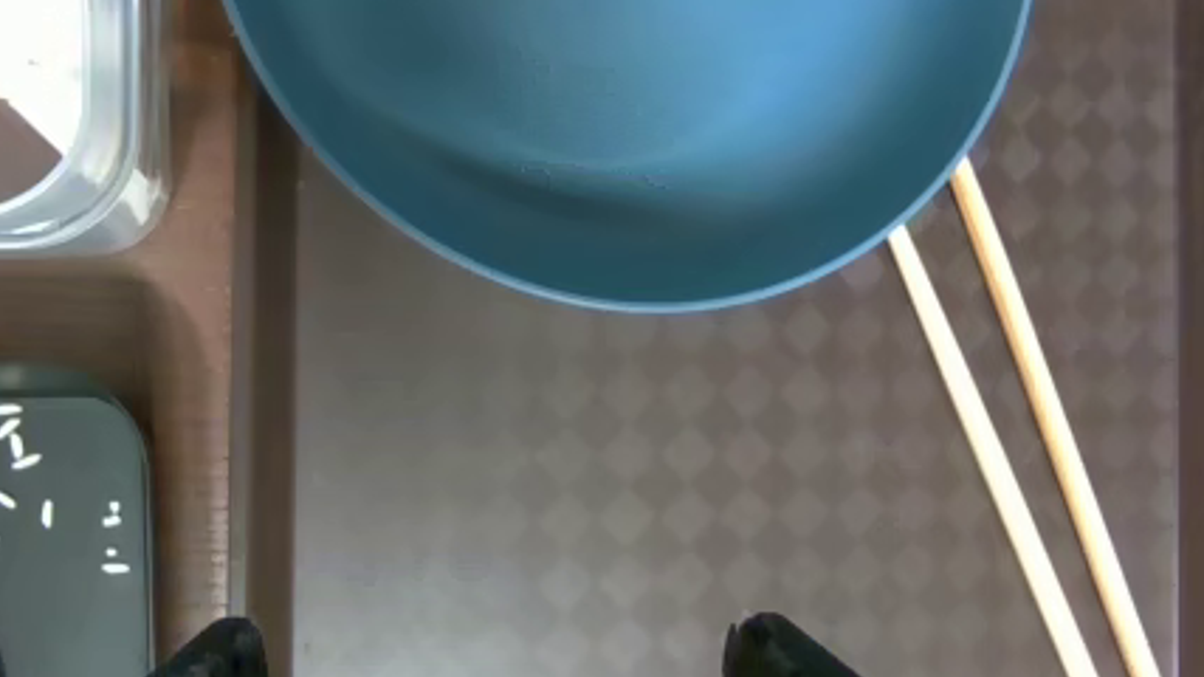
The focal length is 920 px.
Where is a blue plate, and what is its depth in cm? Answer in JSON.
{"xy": [635, 46], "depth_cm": 25.8}
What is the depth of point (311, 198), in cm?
24.3
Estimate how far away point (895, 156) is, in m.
0.237
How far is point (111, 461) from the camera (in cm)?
23.3
